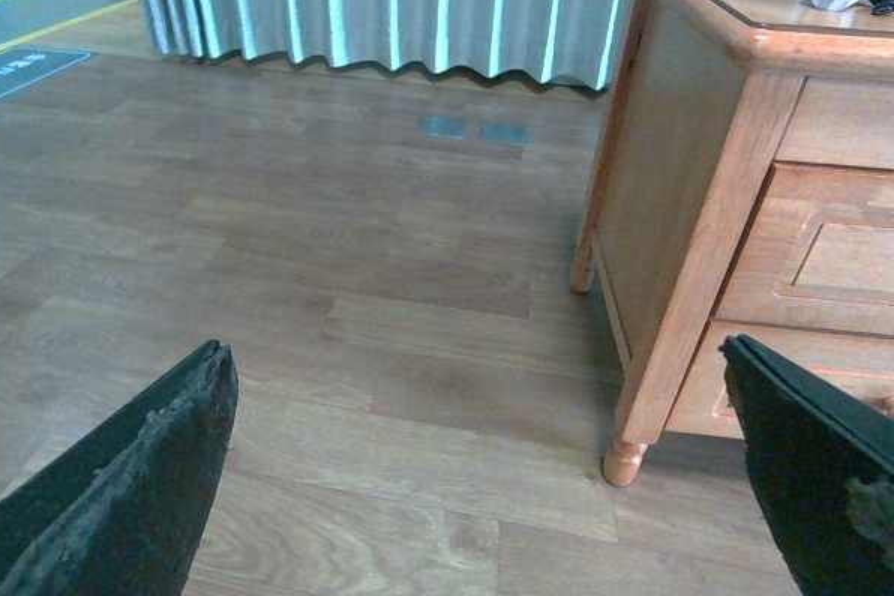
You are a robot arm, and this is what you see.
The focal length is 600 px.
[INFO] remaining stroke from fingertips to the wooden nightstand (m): 0.330
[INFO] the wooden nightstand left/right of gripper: right
